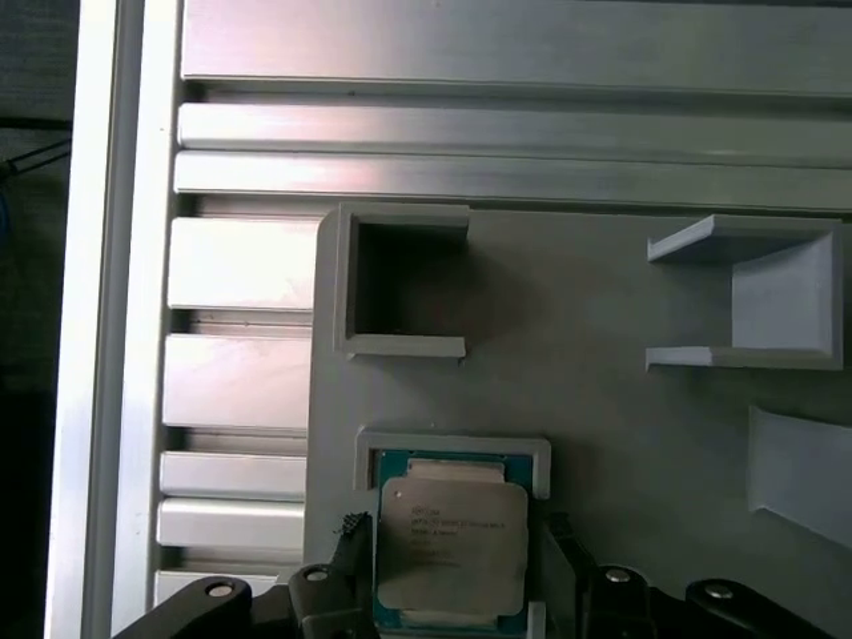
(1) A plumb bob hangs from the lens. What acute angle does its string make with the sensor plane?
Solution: around 87 degrees
